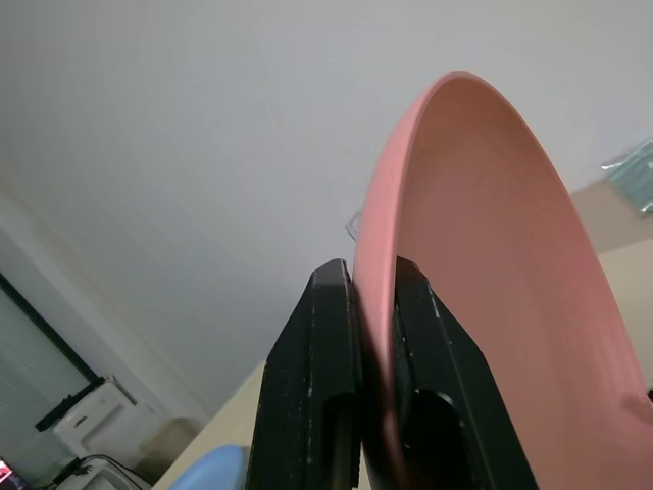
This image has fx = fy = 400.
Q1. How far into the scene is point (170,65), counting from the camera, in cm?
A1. Around 84.0cm

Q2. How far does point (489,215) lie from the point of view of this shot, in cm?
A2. Around 17.8cm

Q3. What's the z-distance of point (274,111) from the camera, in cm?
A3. Around 79.2cm

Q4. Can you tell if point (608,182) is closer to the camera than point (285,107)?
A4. Yes

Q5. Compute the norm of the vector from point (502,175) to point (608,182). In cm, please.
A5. Around 44.4cm

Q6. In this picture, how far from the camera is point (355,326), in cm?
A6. Around 6.8cm

